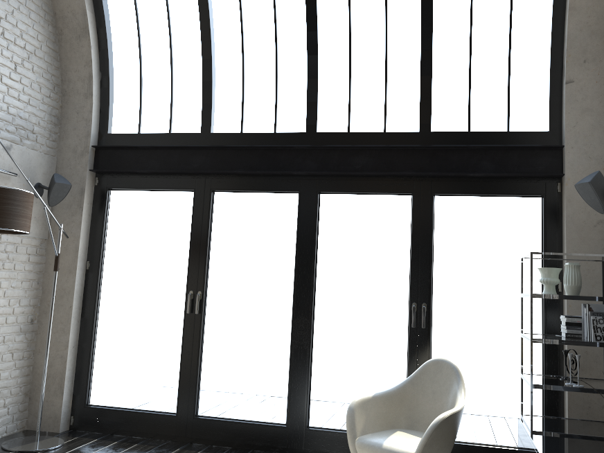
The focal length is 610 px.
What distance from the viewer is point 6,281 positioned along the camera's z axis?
5.36m

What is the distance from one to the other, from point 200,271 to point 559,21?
3.76 meters

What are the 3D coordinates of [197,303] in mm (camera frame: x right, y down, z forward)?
(-937, 681, 5544)

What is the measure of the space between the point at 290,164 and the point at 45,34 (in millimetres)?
2608

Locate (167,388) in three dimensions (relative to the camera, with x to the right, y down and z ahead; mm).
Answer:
(-1751, 2109, 8178)

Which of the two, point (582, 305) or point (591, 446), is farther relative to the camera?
point (582, 305)

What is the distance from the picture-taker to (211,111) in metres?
5.73

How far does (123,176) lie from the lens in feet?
19.4

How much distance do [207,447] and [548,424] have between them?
9.21 ft

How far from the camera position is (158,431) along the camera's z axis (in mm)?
5549

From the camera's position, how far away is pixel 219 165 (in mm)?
5645

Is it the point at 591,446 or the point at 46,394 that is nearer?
the point at 591,446

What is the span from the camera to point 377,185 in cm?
532

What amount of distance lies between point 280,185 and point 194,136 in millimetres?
973

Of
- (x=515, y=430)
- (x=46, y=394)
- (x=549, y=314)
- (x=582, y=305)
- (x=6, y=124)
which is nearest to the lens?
(x=582, y=305)

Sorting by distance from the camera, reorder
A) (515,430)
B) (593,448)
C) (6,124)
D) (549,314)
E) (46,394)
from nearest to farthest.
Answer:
(593,448), (549,314), (6,124), (46,394), (515,430)

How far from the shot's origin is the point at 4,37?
5.18 meters

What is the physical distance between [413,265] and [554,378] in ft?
4.60

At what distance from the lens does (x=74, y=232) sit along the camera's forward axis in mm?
5812

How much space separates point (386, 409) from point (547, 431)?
1.06 meters

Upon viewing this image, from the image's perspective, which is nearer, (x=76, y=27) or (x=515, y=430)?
(x=76, y=27)

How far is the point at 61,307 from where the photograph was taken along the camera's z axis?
5756mm

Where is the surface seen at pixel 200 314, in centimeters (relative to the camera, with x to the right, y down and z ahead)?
(-91, 79, 557)
